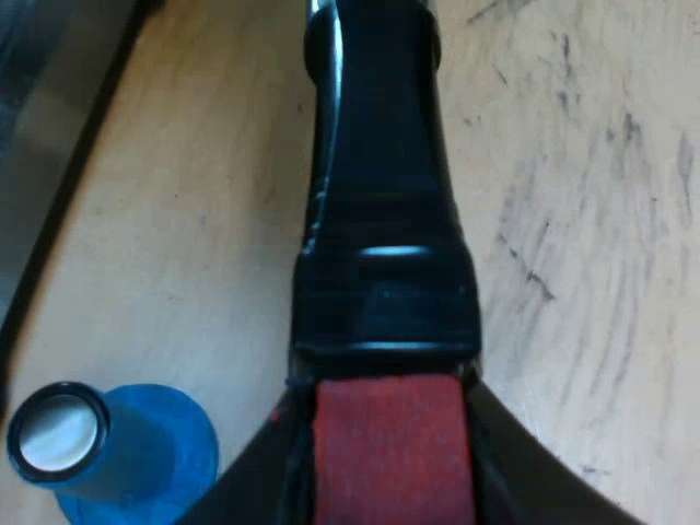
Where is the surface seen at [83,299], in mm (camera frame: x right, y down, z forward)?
(-99, 7, 241)

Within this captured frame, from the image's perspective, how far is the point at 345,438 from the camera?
3.35 inches

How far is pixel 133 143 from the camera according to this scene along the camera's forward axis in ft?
0.873

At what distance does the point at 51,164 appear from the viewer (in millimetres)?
229

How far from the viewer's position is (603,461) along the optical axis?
0.220 metres

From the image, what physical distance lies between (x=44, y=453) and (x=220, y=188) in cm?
13.0

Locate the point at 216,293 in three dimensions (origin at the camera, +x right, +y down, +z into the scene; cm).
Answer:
(-5.2, 0.5, 24.2)

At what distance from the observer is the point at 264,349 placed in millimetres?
234

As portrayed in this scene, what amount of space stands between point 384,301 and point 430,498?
1.05 inches

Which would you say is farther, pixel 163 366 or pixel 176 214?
pixel 176 214

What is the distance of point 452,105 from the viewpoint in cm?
27.3

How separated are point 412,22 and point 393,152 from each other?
31 millimetres

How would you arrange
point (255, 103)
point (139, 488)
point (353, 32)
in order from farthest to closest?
1. point (255, 103)
2. point (139, 488)
3. point (353, 32)

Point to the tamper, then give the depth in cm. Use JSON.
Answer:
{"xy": [137, 451], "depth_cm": 17.5}

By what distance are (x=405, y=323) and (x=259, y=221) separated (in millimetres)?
171

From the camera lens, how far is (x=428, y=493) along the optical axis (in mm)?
82

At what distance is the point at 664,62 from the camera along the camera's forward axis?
28.1 cm
